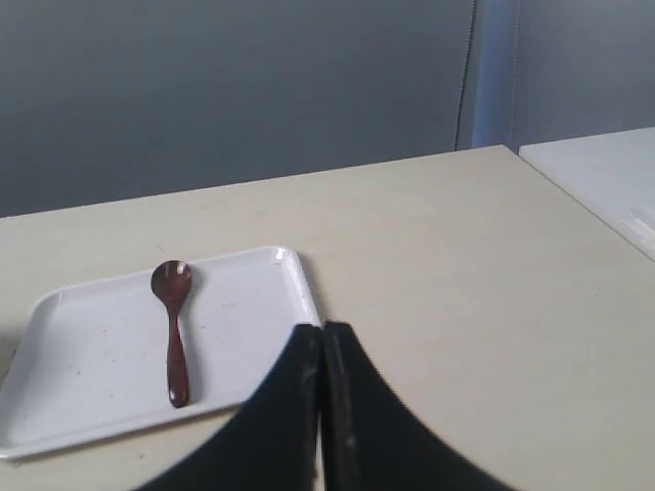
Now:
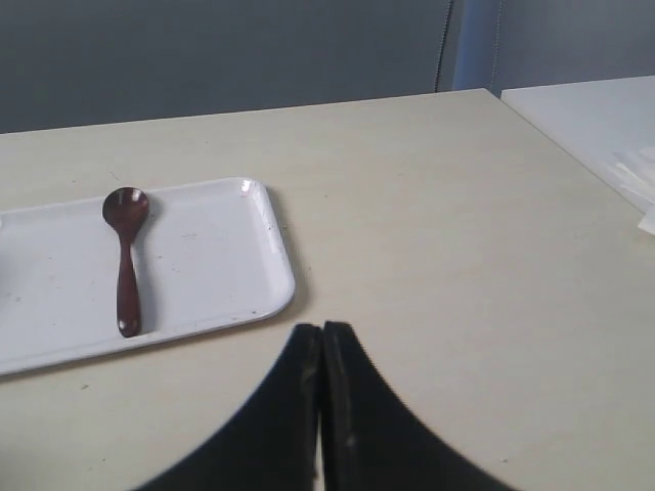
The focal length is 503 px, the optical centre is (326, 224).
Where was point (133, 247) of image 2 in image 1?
[179, 318]
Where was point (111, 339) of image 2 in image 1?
[163, 409]
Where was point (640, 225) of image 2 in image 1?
out of view
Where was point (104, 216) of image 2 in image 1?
[153, 289]
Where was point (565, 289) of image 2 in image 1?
[590, 350]
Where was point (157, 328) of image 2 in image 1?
[204, 398]
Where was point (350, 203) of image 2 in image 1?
[378, 267]
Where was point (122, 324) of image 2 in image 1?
[172, 395]
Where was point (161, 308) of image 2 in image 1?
[207, 378]
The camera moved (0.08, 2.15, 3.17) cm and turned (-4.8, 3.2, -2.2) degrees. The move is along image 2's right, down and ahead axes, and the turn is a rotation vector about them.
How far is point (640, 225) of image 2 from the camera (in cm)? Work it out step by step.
In image 1: out of view, so can't triangulate
Depth ~ 42.1 cm
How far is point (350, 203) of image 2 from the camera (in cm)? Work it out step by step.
In image 1: (378, 267)
Lens distortion: small
Corrected for the turn = (378, 267) rotated by (4.8, -3.2, 2.2) degrees = (349, 226)
Disparity in y = 226 - 203 = 23 px
Pixels from centre = 226 - 224 = 2 px
Depth = (focal length * move down - pixels from centre * move ahead) / disparity = (503 * 2.15 - 2 * 3.17) / 23 = (1081.45 - 6.34) / 23 = 1075.11 / 23 = 46.7 cm
